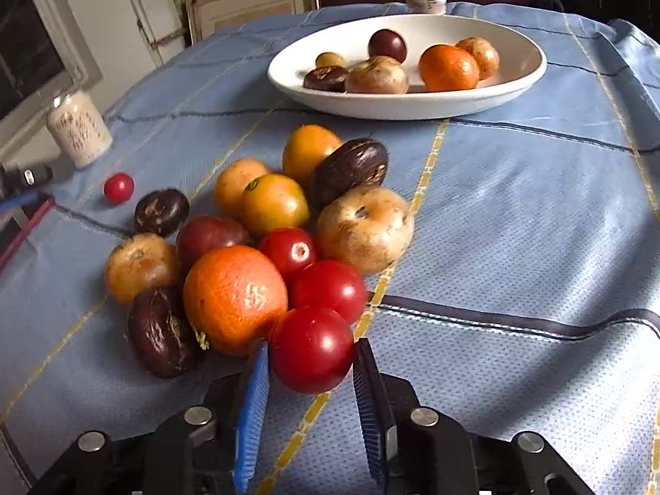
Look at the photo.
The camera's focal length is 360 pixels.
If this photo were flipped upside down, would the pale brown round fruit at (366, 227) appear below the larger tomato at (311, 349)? yes
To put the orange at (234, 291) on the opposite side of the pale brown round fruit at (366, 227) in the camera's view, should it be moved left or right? right
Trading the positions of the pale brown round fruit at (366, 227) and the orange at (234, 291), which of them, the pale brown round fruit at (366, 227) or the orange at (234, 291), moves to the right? the orange
